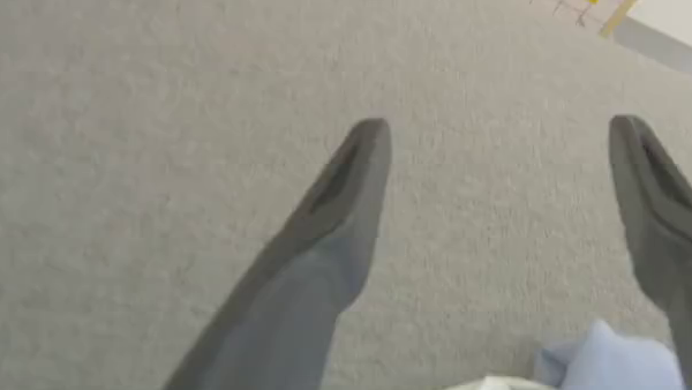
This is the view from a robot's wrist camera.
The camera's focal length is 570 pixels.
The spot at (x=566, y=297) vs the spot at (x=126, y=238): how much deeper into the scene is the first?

3.2 centimeters.

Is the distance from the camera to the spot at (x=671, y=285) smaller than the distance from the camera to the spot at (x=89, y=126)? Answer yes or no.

Yes.

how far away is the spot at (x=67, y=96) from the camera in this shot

23.5 centimeters.

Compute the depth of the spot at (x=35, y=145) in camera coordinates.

22.1 centimeters.

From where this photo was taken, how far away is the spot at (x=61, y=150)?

22.3 centimeters.

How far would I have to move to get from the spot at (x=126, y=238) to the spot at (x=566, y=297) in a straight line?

17.5 centimeters.

